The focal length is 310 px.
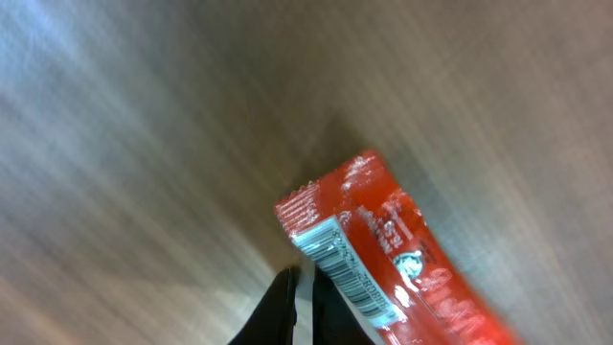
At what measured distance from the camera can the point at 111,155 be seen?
0.08m

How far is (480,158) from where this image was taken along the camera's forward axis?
0.276 ft

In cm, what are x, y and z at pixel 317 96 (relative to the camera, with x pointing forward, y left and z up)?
(7.9, -0.4, 1.9)

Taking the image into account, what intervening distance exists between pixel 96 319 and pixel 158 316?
0.067 ft

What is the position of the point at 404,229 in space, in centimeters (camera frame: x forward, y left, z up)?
(8.4, -2.8, -1.6)

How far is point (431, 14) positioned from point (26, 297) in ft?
0.47

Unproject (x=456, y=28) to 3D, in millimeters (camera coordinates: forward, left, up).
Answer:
(74, -37, 35)

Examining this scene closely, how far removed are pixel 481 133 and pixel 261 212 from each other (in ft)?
0.21

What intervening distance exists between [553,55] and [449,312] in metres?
0.08

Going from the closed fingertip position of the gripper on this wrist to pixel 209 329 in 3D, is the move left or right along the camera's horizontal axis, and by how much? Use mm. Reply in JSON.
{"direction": "left", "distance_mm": 31}

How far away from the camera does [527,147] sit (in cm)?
8.3

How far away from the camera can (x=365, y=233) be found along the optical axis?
8.3 cm

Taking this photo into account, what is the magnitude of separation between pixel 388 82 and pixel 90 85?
0.07 meters

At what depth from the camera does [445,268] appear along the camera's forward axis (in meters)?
0.09

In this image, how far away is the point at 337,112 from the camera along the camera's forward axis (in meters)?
0.08

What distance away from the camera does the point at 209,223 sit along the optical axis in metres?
0.09

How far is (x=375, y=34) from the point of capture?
0.07m

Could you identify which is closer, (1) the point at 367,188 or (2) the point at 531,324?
(1) the point at 367,188

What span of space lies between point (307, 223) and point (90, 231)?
6.4 cm

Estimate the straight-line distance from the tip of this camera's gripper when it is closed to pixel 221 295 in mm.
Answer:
26

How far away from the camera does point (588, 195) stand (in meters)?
0.09

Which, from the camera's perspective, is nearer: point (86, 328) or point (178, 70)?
point (178, 70)

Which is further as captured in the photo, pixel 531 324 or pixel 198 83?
pixel 531 324

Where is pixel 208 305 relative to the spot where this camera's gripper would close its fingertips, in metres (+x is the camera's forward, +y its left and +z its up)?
(0.003, 0.030, -0.008)
